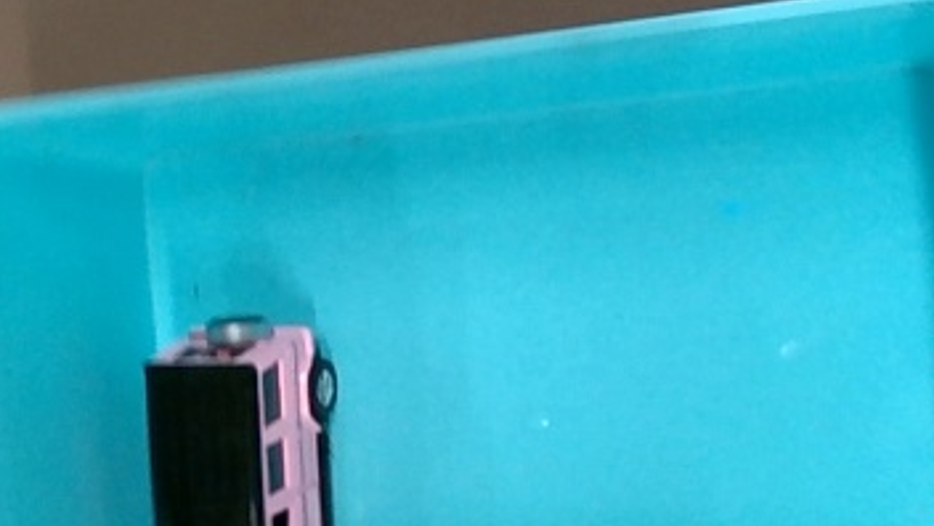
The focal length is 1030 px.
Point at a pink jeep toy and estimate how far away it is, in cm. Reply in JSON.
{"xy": [245, 394], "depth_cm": 33.1}
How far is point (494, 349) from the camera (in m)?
0.365
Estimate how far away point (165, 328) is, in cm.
39.4
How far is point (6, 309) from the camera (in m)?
0.322
